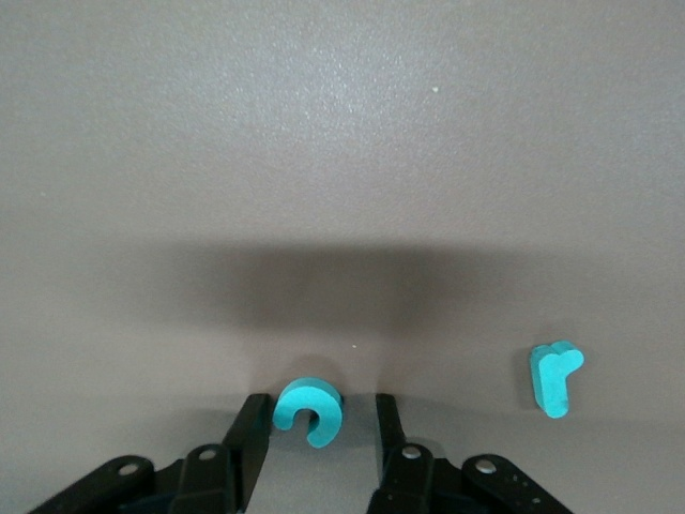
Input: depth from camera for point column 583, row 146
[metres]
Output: 0.137 metres
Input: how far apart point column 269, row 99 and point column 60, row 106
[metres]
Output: 0.067 metres
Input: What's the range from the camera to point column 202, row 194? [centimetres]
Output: 13.8 centimetres
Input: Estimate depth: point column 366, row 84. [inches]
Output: 5.2 inches
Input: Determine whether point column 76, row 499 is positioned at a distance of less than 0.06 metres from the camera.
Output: no
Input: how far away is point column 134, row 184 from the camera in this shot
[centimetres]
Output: 13.7 centimetres
